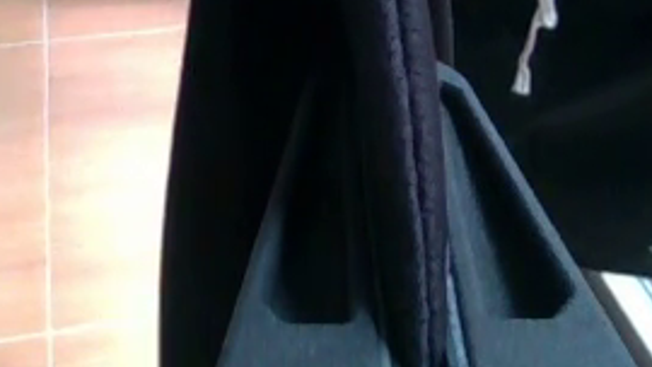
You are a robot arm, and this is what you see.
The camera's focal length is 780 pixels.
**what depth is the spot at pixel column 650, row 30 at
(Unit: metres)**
0.548

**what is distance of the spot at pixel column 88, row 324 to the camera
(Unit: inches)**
49.2

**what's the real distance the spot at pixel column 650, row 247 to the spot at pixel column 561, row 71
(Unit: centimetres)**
21.8

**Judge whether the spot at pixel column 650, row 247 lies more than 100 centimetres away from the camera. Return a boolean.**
False

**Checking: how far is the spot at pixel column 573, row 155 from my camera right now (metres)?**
0.660

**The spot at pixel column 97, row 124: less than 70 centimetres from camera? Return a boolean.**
False

